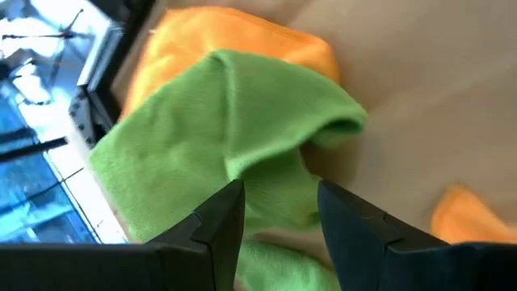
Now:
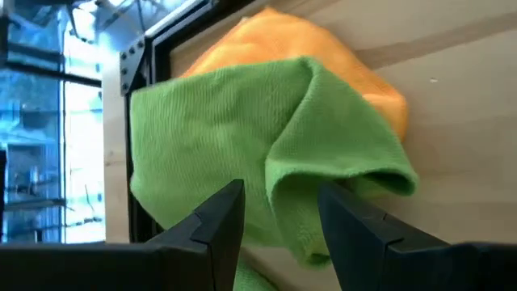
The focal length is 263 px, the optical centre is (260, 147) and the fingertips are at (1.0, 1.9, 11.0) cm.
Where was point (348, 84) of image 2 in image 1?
[264, 57]
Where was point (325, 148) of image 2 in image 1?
[270, 125]
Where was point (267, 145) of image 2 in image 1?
[220, 147]
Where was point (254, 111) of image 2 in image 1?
[194, 122]
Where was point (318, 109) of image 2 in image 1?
[248, 94]
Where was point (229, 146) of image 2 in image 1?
[188, 165]
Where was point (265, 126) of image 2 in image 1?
[210, 131]
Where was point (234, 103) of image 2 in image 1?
[174, 123]
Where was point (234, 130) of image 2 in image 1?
[186, 148]
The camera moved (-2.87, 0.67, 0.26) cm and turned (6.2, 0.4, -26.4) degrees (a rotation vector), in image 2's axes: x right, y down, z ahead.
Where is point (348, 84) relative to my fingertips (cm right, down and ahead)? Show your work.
Match in image 1: (264, 57)
Lens distortion: small
Without the rotation = (264, 57) rotated by (-6.2, -0.4, 26.4) degrees = (294, 97)
Disparity in x = 294 - 348 = -54 px
Pixels from centre = 294 - 260 = 34 px
Depth = (focal length · move right - pixels from centre · move ahead) / disparity = (263 · (-2.87) - 34 · 0.26) / (-54) = (-754.81 - 8.84) / (-54) = -763.65 / (-54) = 14.1 cm
Right of the camera = (x - centre x) · depth / focal length = (348 - 260) · 14.1 / 263 = 4.7 cm
Down from the camera = (y - centre y) · depth / focal length = (84 - 147) · 14.1 / 263 = -3.4 cm
From the fingertips = (right, down, depth) - fingertips = (4.7, -3.4, 14.1) - (1.0, 1.9, 11.0) = (3.7, -5.3, 3.1) cm
Would the fingertips close on that exact spot? no
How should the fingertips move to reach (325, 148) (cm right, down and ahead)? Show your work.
Match in image 1: (270, 125)
Lens distortion: small
Without the rotation = (270, 125) rotated by (-6.2, -0.4, 26.4) degrees = (270, 159)
Disparity in x = 270 - 325 = -55 px
Pixels from centre = 270 - 260 = 10 px
Depth = (focal length · move right - pixels from centre · move ahead) / disparity = (263 · (-2.87) - 10 · 0.26) / (-55) = (-754.81 - 2.6) / (-55) = -757.41 / (-55) = 13.8 cm
Right of the camera = (x - centre x) · depth / focal length = (325 - 260) · 13.8 / 263 = 3.4 cm
Down from the camera = (y - centre y) · depth / focal length = (148 - 147) · 13.8 / 263 = 0.1 cm
From the fingertips = (right, down, depth) - fingertips = (3.4, 0.1, 13.8) - (1.0, 1.9, 11.0) = (2.4, -1.8, 2.8) cm
Would the fingertips close on that exact spot? no
